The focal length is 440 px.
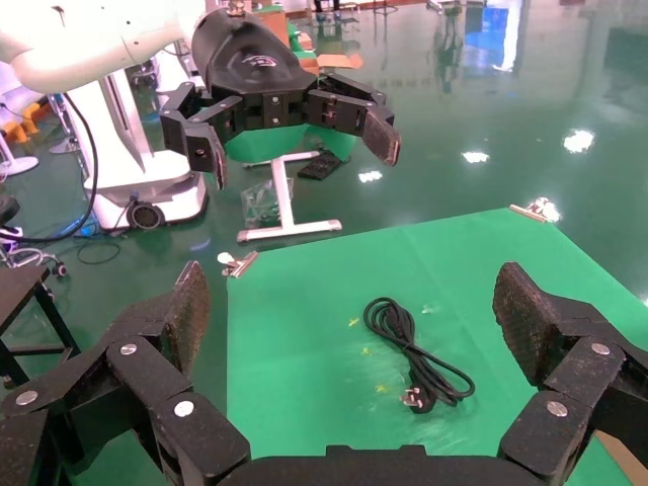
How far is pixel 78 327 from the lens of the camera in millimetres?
1782

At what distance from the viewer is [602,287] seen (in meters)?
0.676

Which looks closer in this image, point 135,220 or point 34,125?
point 135,220

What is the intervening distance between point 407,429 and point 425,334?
0.153m

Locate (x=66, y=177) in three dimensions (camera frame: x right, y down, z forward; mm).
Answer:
(-1799, -455, 3056)

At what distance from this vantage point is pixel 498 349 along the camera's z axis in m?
0.584

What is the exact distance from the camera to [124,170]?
7.542 feet

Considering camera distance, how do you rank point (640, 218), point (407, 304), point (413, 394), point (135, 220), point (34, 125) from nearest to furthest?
point (413, 394) → point (407, 304) → point (640, 218) → point (135, 220) → point (34, 125)

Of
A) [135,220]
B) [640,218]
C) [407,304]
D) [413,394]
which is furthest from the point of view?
[135,220]

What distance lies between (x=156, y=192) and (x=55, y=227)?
66.6cm

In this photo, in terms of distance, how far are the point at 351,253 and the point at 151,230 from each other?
1.907m

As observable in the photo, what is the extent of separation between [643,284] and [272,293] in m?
1.589

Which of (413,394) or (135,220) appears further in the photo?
(135,220)

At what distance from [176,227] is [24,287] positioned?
124.0 cm

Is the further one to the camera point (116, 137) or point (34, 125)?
point (34, 125)

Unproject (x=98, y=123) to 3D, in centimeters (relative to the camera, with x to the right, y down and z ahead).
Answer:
(-111.7, -59.5, 217.7)

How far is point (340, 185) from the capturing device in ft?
8.516

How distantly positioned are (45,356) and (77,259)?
0.714 meters

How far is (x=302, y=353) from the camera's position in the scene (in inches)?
23.69

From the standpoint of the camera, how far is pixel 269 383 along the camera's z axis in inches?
22.25

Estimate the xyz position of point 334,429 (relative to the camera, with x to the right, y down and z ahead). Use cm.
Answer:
(1.2, 21.4, 50.2)

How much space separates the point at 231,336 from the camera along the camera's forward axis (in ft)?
2.108

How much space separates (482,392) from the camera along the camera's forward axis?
52.9 cm
